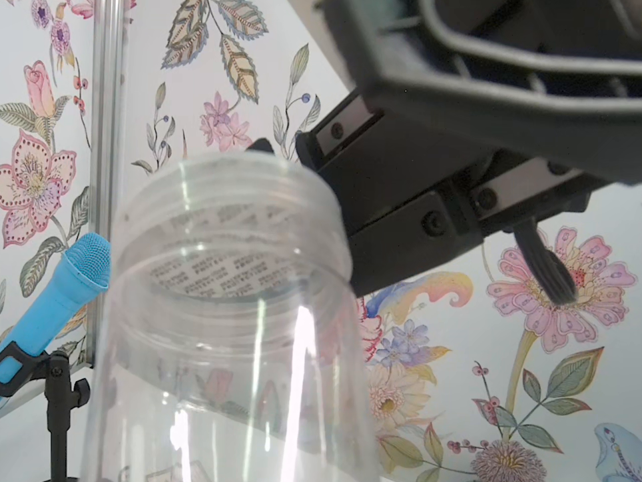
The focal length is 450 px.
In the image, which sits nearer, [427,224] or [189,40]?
[427,224]

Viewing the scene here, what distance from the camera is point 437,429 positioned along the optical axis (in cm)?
70.1

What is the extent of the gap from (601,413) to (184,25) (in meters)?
0.784

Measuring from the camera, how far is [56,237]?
67.1 centimetres

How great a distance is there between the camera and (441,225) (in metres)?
0.137

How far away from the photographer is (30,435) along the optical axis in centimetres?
52.2

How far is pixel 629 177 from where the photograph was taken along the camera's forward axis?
0.082 metres

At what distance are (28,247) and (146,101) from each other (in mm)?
296

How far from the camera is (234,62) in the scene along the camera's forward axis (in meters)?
0.697

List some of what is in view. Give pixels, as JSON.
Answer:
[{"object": "clear jar", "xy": [218, 401]}]

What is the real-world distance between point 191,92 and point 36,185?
0.276 metres

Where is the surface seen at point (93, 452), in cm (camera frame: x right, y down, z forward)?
(-3.5, 3.1, 6.1)

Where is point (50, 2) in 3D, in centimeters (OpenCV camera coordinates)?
(-38.5, -31.7, 60.4)

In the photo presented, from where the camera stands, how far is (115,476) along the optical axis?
5.8 centimetres

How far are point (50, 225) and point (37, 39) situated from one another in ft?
0.826

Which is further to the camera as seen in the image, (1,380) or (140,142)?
(140,142)

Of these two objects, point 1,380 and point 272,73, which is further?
point 272,73

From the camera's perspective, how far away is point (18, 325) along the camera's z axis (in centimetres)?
36.0
